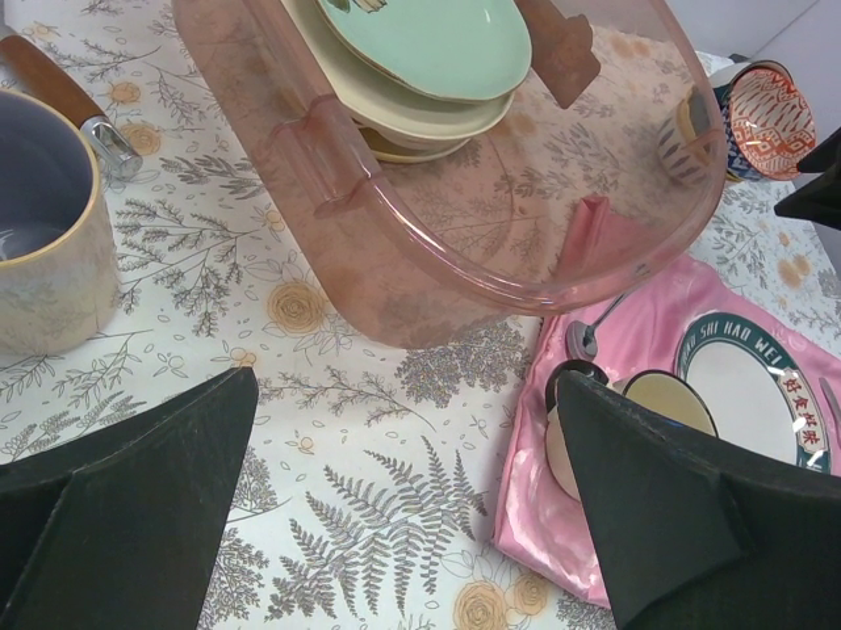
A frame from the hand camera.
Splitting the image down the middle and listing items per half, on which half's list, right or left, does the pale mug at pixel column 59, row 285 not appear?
right
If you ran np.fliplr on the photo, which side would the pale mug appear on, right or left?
right
